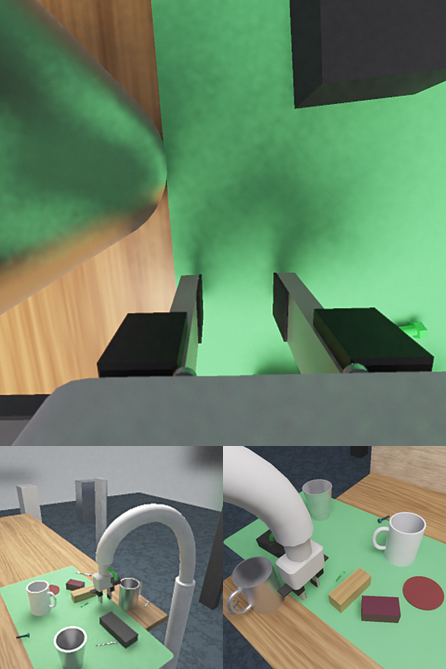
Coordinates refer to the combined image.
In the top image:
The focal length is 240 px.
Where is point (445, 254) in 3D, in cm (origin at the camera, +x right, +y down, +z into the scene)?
(11.5, 1.7, 13.0)

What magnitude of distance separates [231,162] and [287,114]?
0.04 metres

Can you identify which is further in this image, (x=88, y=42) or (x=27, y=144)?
(x=88, y=42)

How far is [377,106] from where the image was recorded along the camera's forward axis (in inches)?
4.56

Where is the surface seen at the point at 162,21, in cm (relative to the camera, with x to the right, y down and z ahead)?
(-2.7, -9.1, 10.5)

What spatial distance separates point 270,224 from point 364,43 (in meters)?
0.08

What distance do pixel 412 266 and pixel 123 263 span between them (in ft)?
0.50

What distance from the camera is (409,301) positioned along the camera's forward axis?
134 mm

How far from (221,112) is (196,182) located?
35 millimetres

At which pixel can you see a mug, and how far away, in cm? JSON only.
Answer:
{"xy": [15, 162], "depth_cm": 2.7}

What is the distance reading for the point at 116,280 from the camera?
12.7cm

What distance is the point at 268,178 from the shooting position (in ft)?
0.39

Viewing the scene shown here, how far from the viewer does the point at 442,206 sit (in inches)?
4.94

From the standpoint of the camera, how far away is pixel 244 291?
12.9 cm

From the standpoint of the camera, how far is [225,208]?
121mm

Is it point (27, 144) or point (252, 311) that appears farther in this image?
point (252, 311)

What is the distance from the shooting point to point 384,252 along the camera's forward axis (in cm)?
12.9
